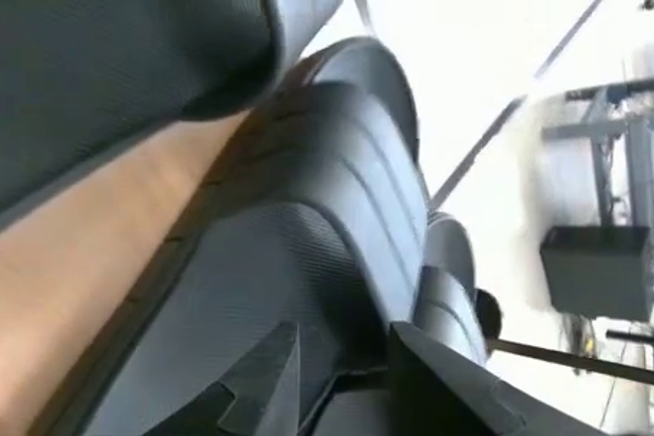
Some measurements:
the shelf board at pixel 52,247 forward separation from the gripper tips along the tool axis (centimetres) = 3.5
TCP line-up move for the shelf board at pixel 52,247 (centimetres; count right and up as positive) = (-8.6, 1.1)
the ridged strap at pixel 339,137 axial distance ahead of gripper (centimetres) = 7.2
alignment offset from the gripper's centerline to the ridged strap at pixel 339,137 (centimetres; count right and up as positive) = (0.1, 3.9)
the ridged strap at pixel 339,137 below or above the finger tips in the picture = above
